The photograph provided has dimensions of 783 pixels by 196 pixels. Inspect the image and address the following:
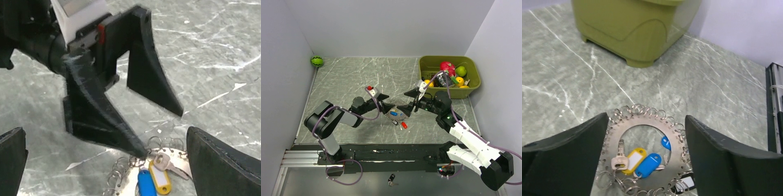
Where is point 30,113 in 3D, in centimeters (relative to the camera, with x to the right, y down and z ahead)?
(-16.7, 2.7, 45.7)

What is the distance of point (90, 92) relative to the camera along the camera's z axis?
0.781ft

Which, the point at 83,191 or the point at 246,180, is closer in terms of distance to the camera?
the point at 246,180

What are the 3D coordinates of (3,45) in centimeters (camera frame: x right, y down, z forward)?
(-13.9, -5.7, 29.7)

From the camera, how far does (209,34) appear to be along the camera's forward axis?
552 millimetres

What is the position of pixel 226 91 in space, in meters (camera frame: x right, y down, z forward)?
(0.159, -0.010, 0.475)

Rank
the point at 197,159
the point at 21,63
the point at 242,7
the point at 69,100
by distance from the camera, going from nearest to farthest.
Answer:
the point at 197,159 < the point at 69,100 < the point at 21,63 < the point at 242,7

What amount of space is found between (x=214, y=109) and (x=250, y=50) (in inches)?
6.11

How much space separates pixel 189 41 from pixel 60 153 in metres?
0.317

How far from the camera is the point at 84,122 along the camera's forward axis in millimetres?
274

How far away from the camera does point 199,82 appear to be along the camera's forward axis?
486 millimetres

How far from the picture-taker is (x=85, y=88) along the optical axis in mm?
234

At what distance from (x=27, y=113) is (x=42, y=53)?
0.201 metres

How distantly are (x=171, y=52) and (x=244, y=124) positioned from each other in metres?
0.184

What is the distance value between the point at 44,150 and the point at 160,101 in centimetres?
20.6

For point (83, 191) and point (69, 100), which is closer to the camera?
point (69, 100)

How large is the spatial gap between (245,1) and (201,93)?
10.62 inches

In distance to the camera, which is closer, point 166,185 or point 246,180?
point 246,180

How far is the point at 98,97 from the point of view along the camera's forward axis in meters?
0.244

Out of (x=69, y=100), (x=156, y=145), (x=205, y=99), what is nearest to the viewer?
(x=69, y=100)

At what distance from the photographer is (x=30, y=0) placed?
0.253m

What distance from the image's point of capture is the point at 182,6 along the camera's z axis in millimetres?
605

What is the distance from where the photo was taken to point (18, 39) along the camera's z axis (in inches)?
11.29
